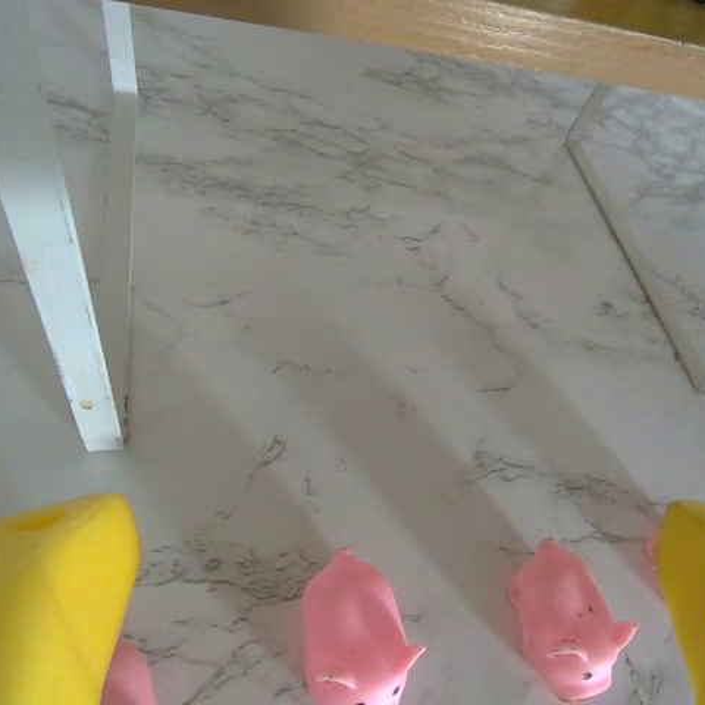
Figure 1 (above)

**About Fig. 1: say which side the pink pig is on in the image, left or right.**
right

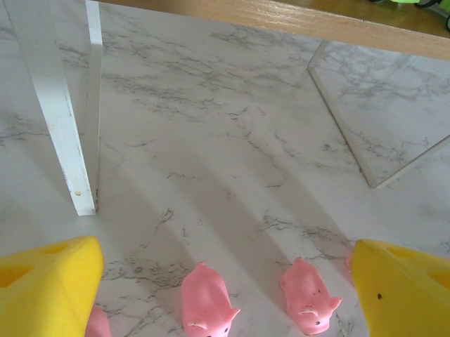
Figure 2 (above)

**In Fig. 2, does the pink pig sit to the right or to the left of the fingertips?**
right

